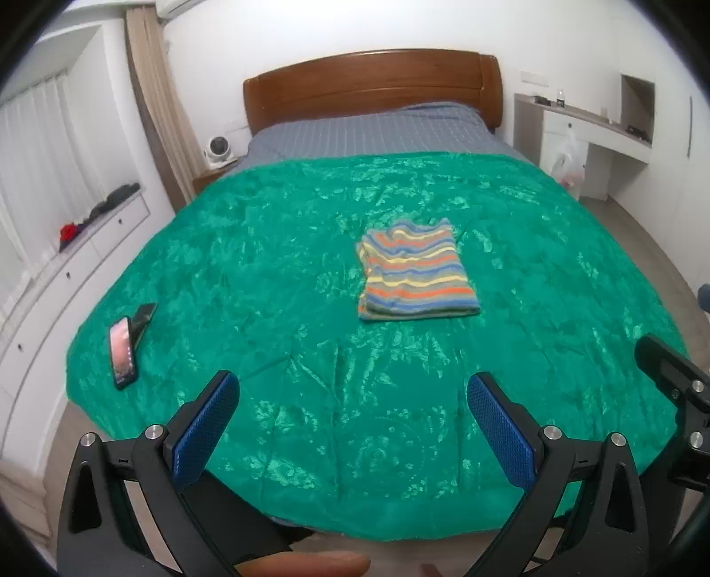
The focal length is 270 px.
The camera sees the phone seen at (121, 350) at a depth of 15.7 inches.
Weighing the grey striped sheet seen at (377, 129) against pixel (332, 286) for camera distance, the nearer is pixel (332, 286).
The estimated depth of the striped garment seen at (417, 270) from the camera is 17.6 inches.
